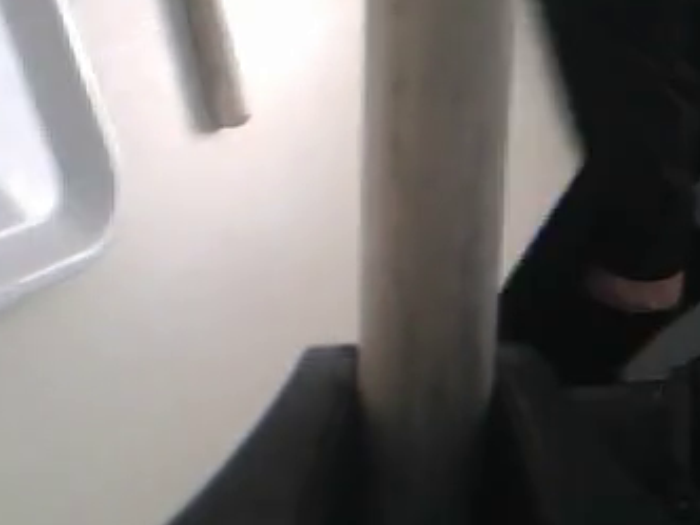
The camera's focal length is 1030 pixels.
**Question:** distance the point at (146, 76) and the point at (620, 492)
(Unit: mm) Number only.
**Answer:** 334

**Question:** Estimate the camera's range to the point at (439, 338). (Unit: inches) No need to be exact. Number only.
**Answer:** 4

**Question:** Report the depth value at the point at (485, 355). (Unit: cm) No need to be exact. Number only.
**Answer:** 9

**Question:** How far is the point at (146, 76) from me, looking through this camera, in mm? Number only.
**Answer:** 393

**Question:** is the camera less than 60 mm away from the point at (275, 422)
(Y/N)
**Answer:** N

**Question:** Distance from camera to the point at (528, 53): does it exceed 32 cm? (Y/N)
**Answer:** Y

